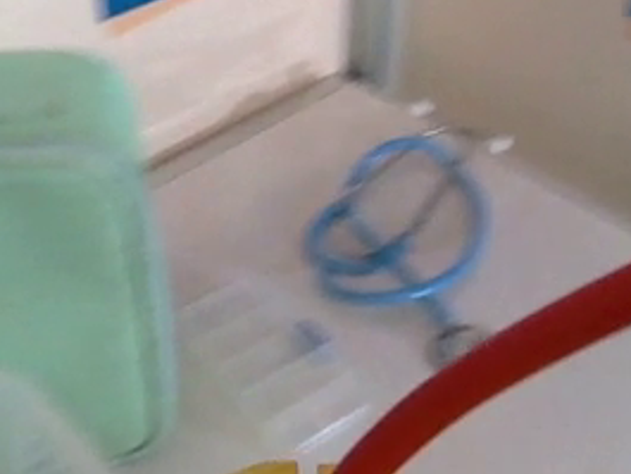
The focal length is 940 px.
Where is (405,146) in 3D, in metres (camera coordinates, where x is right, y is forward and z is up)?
(0.072, 0.745, 0.073)

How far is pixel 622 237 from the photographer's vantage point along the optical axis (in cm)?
68.7

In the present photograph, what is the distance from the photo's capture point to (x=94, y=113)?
413 mm

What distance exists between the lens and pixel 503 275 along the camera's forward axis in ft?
2.15

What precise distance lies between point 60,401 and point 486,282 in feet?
1.00

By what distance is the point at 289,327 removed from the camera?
601mm

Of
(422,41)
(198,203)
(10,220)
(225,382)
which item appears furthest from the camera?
(422,41)

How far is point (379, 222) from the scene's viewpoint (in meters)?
0.69

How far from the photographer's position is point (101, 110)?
419 millimetres

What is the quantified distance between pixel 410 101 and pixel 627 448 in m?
0.43

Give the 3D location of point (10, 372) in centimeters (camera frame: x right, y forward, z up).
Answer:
(-14.5, 44.7, -6.4)

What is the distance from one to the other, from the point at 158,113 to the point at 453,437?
13.73 inches

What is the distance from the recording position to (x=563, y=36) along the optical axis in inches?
28.89

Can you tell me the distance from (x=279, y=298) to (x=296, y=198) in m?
0.11

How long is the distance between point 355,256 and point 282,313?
0.08 metres

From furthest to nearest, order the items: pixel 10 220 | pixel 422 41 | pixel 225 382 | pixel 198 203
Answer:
pixel 422 41
pixel 198 203
pixel 225 382
pixel 10 220

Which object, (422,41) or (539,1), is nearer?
(539,1)

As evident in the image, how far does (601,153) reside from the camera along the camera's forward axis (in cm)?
76.1

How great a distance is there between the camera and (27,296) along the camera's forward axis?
0.43 m

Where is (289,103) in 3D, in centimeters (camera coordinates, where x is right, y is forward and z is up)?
(-2.4, 82.9, 11.9)

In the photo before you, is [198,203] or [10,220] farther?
[198,203]

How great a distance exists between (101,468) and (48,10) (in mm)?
335

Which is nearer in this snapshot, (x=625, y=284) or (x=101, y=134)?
(x=625, y=284)
